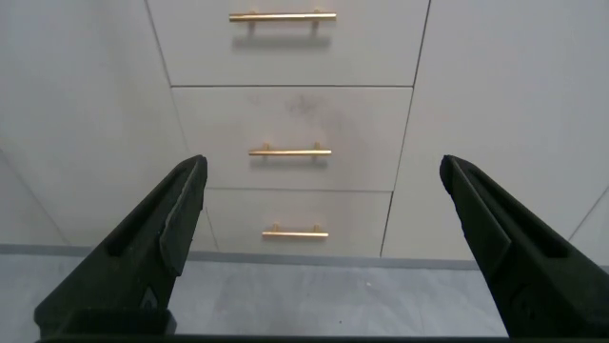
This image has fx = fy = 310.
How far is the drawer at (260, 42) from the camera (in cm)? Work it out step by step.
True span ≈ 39.3 cm
Opposite edges: (160, 42), (421, 42)
Span in pixels = 421 - 160 = 261 px
Distance = focal length · true span / span in pixels = 310 · 39.3 / 261 = 46.7 cm
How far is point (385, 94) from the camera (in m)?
0.507
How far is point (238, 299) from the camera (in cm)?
73.8
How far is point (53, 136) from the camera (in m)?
0.622
